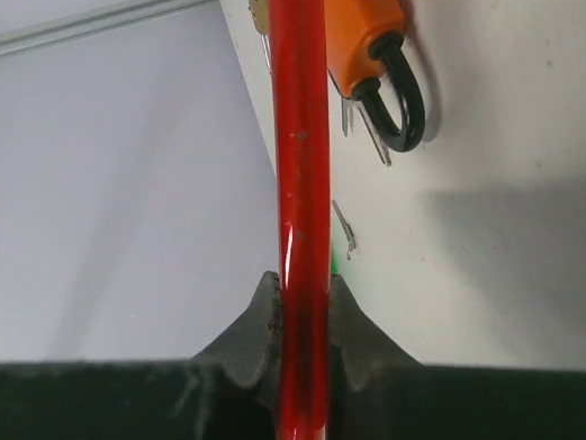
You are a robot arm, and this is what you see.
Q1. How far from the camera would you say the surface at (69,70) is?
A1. 80.9 cm

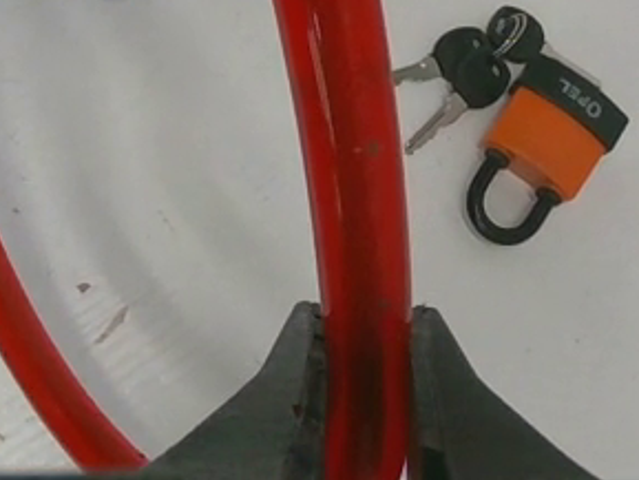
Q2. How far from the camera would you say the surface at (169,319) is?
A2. 30.5 cm

